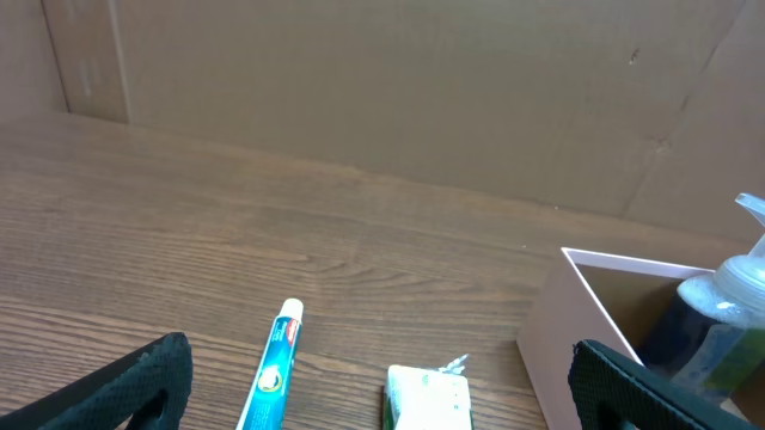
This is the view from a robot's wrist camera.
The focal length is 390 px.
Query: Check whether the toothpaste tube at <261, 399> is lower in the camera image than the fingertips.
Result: Yes
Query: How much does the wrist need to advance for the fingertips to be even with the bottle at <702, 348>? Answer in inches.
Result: 5.4 in
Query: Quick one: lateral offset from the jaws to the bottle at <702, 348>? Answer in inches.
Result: Right by 9.1 in
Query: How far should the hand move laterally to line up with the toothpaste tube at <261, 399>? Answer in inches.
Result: Left by 3.0 in
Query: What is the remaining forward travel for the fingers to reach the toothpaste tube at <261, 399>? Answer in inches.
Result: 3.8 in
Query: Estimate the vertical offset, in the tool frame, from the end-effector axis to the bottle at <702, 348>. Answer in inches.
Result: Down by 5.3 in
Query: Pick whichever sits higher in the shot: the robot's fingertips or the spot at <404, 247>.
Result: The spot at <404, 247>
